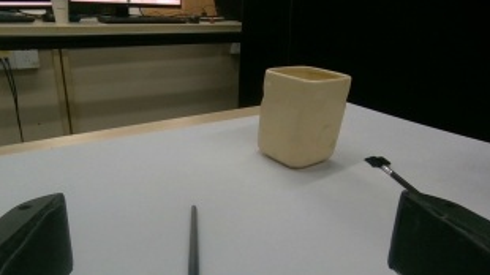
The real-world width of the cream square cup at <302, 114> is close to 100 mm.
In camera coordinates, the cream square cup at <302, 114> has a depth of 393 mm.
